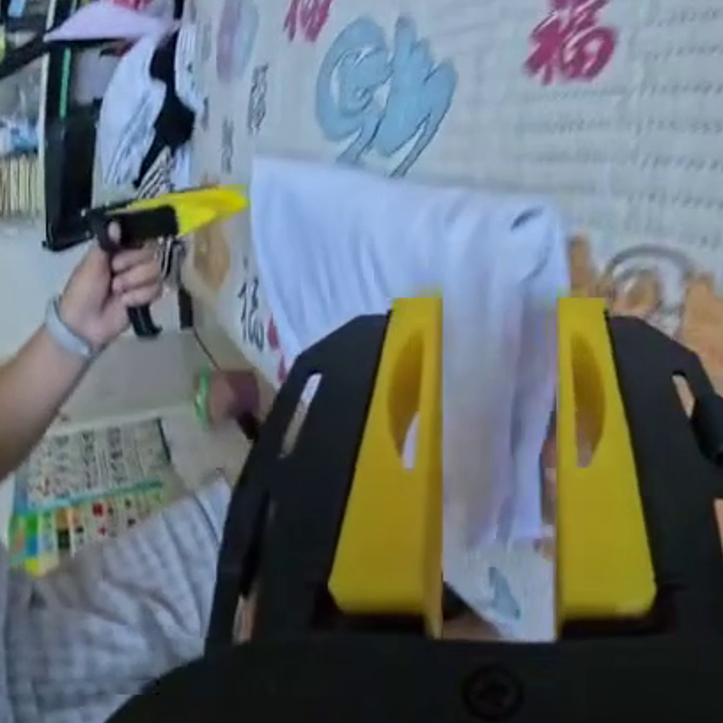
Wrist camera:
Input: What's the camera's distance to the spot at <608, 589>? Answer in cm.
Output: about 5.7 centimeters
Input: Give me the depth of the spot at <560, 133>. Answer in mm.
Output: about 161 millimeters
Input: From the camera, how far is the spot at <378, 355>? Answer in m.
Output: about 0.102 meters
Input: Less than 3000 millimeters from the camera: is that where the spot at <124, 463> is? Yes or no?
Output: yes
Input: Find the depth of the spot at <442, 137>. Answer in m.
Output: about 0.219 meters
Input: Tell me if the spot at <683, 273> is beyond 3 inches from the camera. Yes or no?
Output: yes
